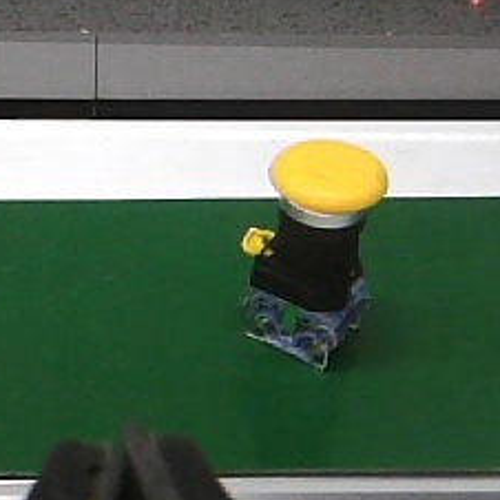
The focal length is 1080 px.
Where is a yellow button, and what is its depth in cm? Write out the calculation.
Location: (321, 175)
Endpoints: (273, 176), (386, 176)
Apparent span = 386 - 273 = 113 px
Actual span ~ 3.5 cm
Distance = focal length * actual span / apparent span = 1080 * 3.5 / 113 = 33.5 cm
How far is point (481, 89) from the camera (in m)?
0.642
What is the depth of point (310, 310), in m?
0.367
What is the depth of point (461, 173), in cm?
60.2
